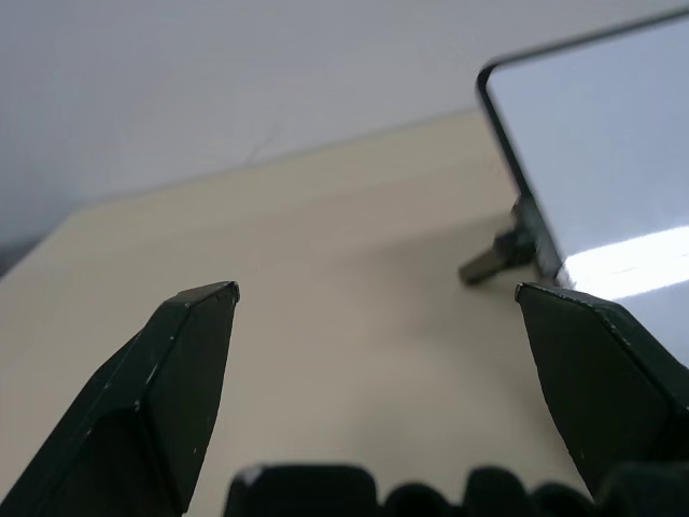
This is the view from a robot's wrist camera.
the point at (684, 227) observed depth: 17.0 cm.
depth at the point at (216, 364): 8.7 cm.
less depth (the point at (649, 424) vs the point at (550, 324)): The point at (649, 424).
the point at (557, 307) depth: 8.7 cm.
measured depth of the point at (603, 251): 17.0 cm.
distance camera to the point at (137, 471): 6.2 cm.
distance the point at (557, 307) to the point at (649, 424): 2.9 cm.
